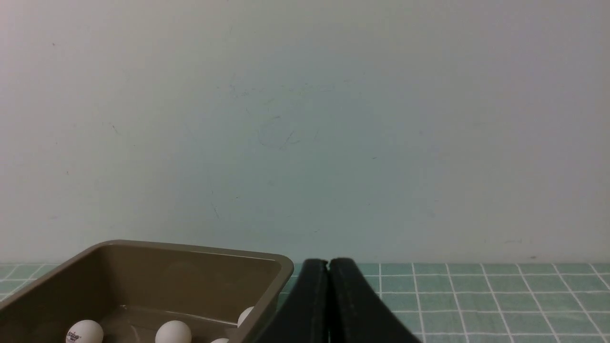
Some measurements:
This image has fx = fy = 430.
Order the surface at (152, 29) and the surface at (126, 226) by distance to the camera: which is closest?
surface at (152, 29)
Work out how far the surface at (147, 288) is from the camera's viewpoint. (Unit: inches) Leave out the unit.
23.6
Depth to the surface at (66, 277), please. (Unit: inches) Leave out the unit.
21.6
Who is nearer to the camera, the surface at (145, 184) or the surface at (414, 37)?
surface at (414, 37)
